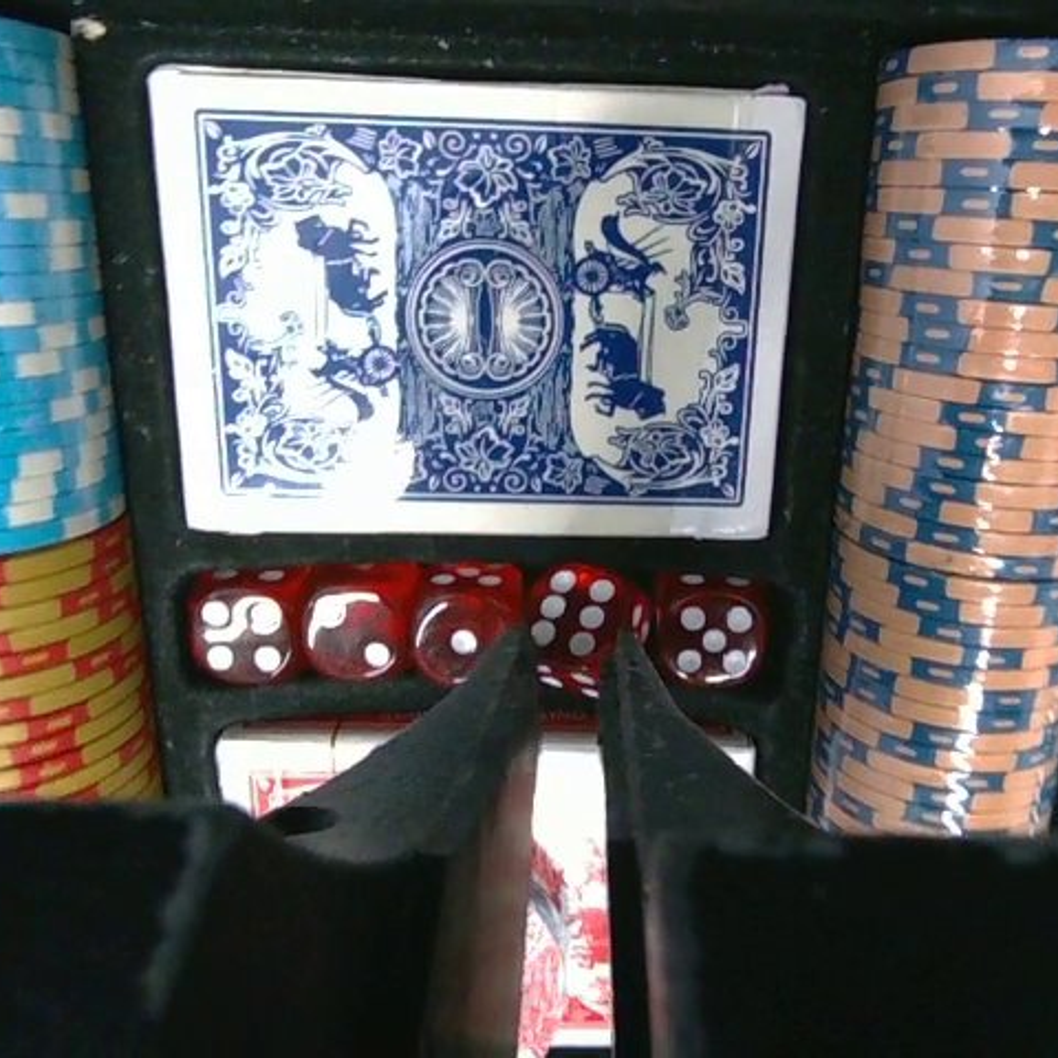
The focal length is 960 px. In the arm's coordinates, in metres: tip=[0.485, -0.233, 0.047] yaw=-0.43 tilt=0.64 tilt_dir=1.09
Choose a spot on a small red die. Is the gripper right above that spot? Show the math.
Small red die: at (470, 594)
Where the gripper would land: (576, 632)
Error right in the picture ~ -0.017 m
Error up in the picture ~ 0.006 m
Picture right, in the arm's axes = (cos(yaw), sin(yaw)) = (cos(-0.43), sin(-0.43)) = (0.909, -0.417)
Picture up, in the arm's axes = (-sin(yaw), cos(yaw)) = (0.417, 0.909)
Move = error right * picture right + error up * picture up = -0.017 * (0.909, -0.417) + 0.006 * (0.417, 0.909) = (-0.013, 0.013) m
Goal = tip + move = (0.485, -0.233) + (-0.013, 0.013) = (0.472, -0.220) m
Length of the move = sqrt((-0.013)**2 + 0.013**2) = 0.018 m
Lined up (within 0.02 m)? 0.018 < 0.02, so yes
